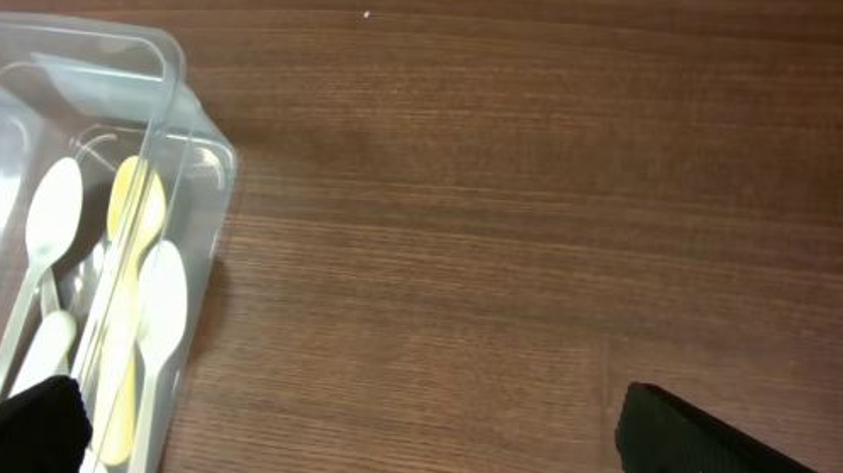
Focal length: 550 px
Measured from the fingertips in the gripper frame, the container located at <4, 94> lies 19 centimeters left, 0 centimeters up and 22 centimeters forward.
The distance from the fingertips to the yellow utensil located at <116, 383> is 23 centimeters.
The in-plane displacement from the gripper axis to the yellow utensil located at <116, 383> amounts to 12 centimeters left and 13 centimeters down.
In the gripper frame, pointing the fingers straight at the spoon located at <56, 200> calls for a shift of 16 centimeters left and 5 centimeters down.
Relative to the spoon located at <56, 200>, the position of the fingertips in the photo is lower.
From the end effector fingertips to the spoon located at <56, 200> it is 27 centimeters.
